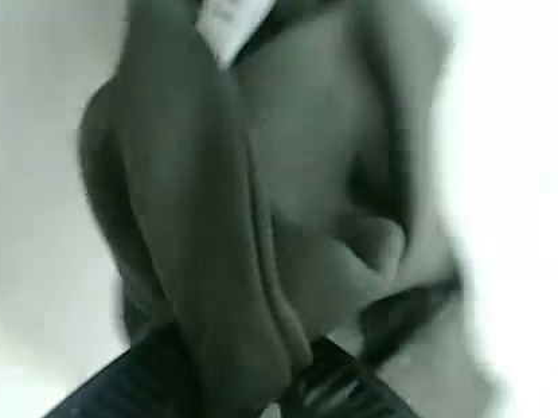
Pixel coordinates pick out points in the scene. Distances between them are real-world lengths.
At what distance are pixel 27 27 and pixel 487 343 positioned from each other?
0.671ft

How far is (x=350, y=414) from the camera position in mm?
98

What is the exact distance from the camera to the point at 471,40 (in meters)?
0.233

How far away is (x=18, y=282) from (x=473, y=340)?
17.2 cm

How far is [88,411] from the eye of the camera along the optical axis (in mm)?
94

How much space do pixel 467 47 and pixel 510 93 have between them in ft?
0.082

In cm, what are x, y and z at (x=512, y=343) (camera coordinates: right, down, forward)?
(9.4, 5.4, 24.3)

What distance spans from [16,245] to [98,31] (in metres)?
0.077

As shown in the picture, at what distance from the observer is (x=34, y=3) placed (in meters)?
0.203

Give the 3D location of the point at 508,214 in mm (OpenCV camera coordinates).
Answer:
(91, 2, 241)

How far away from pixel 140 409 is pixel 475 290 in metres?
0.173

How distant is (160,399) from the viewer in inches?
3.99

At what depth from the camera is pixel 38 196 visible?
0.206 m

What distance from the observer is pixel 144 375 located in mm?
106

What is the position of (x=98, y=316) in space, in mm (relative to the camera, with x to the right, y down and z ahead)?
(-64, 38, 212)

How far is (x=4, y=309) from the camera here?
20.5 cm

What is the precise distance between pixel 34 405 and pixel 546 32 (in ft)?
0.770

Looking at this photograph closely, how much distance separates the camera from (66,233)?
0.684 feet
